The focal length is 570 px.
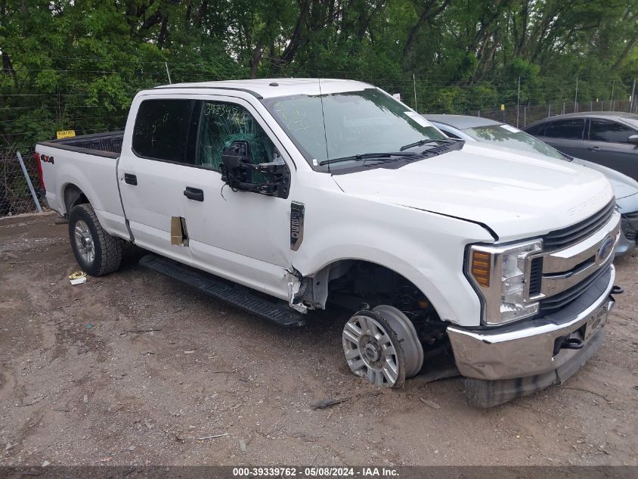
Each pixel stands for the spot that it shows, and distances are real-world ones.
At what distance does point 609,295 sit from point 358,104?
2.40 m

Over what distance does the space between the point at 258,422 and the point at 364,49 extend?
15050 millimetres

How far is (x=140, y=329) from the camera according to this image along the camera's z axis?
17.1 feet

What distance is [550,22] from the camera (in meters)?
25.7

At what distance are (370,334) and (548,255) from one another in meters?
1.28

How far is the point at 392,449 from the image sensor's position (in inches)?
133

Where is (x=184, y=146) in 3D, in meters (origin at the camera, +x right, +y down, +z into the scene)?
(-1.15, -0.80, 4.93)

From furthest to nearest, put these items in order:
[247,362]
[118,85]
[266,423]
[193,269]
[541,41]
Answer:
1. [541,41]
2. [118,85]
3. [193,269]
4. [247,362]
5. [266,423]

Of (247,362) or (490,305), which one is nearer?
(490,305)

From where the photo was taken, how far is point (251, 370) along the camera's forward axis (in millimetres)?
4383

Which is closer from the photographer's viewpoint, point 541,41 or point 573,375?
point 573,375

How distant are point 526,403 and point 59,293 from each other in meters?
4.83

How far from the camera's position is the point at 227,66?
13.8m

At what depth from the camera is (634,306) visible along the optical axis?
513 cm

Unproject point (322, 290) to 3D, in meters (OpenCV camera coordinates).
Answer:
(0.02, 0.37, 4.14)

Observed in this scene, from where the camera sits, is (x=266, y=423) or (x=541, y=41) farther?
(x=541, y=41)

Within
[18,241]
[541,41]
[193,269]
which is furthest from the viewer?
[541,41]

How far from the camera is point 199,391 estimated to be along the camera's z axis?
4118 mm

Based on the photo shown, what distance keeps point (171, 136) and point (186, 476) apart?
9.70ft

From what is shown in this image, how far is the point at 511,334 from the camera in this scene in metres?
3.20

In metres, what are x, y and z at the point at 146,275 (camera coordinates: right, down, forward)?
(-1.99, 0.41, 6.61)

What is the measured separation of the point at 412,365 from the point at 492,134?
182 inches

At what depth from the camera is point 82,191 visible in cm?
629
